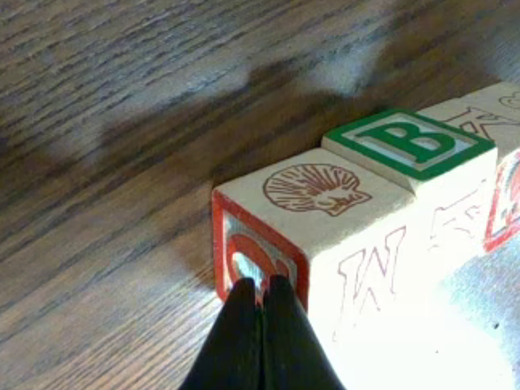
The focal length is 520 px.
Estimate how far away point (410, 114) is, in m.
0.135
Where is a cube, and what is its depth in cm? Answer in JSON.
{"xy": [316, 223], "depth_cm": 9.6}
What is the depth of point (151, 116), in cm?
9.5
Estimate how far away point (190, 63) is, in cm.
9.7
